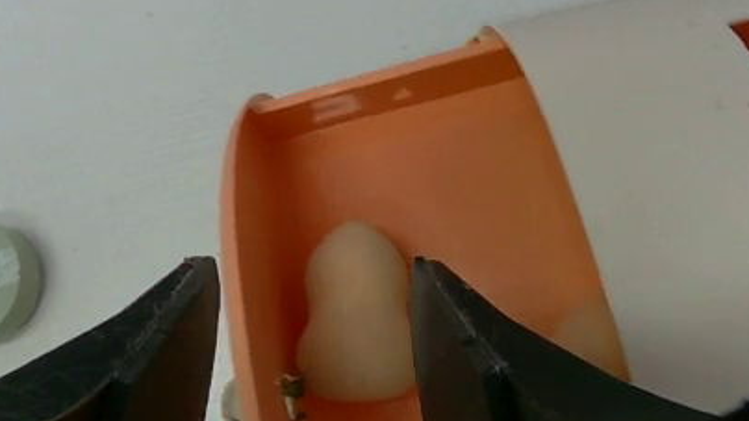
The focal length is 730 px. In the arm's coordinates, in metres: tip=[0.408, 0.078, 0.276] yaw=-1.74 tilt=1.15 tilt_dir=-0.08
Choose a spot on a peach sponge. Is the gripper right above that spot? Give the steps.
Peach sponge: pixel (355, 314)
Spot straight below the gripper: (364, 309)
Offset right in the picture ≈ -0.004 m
Offset up in the picture ≈ -0.001 m
Picture right, in the arm's axes = (cos(yaw), sin(yaw)) = (cos(-1.74), sin(-1.74)) = (-0.168, -0.986)
Picture up, in the arm's axes = (-sin(yaw), cos(yaw)) = (0.986, -0.168)
Move = offset right × picture right + offset up × picture up = -0.004 × (-0.168, -0.986) + (-0.001) × (0.986, -0.168) = (0.000, 0.004) m
Goal = tip + move = (0.408, 0.078) + (0.000, 0.004) = (0.408, 0.082) m
Distance to move = √(0.000² + 0.004²) = 0.004 m
Lined up (within 0.02 m)? 0.004 < 0.02, so yes
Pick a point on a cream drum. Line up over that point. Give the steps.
Cream drum: pixel (707, 175)
Spot straight below the gripper: (364, 309)
Offset right in the picture ≈ 0.085 m
Offset up in the picture ≈ 0.024 m
Picture right, in the arm's axes = (cos(yaw), sin(yaw)) = (cos(-1.74), sin(-1.74)) = (-0.168, -0.986)
Picture up, in the arm's axes = (-sin(yaw), cos(yaw)) = (0.986, -0.168)
Move = offset right × picture right + offset up × picture up = 0.085 × (-0.168, -0.986) + 0.024 × (0.986, -0.168) = (0.009, -0.088) m
Goal = tip + move = (0.408, 0.078) + (0.009, -0.088) = (0.417, -0.010) m
Distance to move = √(0.009² + (-0.088)²) = 0.088 m
Lined up before the move (within 0.02 m)? 0.088 ≥ 0.02, so no
